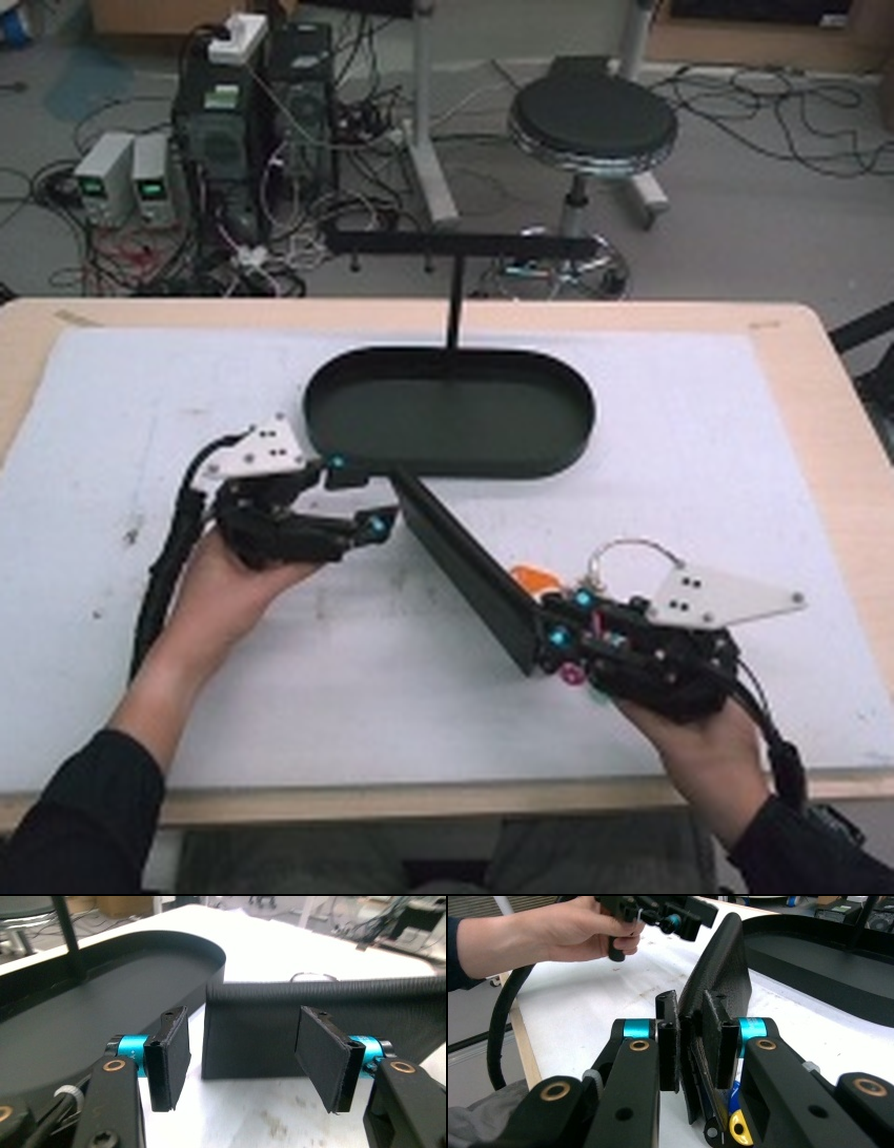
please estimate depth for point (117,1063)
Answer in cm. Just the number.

7.0

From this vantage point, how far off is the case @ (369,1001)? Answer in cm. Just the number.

14.1

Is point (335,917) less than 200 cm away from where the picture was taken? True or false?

False.

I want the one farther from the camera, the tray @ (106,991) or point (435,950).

point (435,950)

